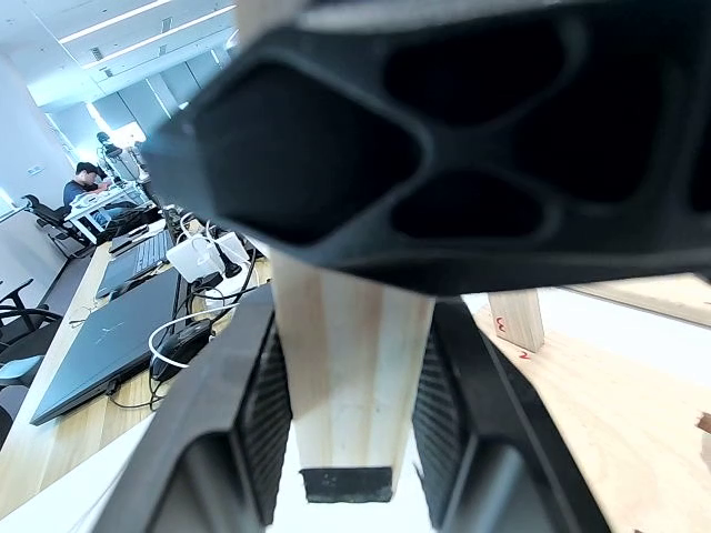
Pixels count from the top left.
1. how far past the surface at 103,450 is the surface at 66,341, depth-wise
Approx. 34.1 centimeters
2. How far into the scene is the surface at 401,202, counting from the camera?
Approx. 5.0 centimeters
3. Depth comparison between the surface at 321,455 and the surface at 568,416: which is farther?
The surface at 568,416
4. Let me know the depth of the surface at 114,310.
Approx. 74.4 centimeters
5. From where this photo was taken, how far away is the surface at 326,454?
Approx. 8.5 centimeters
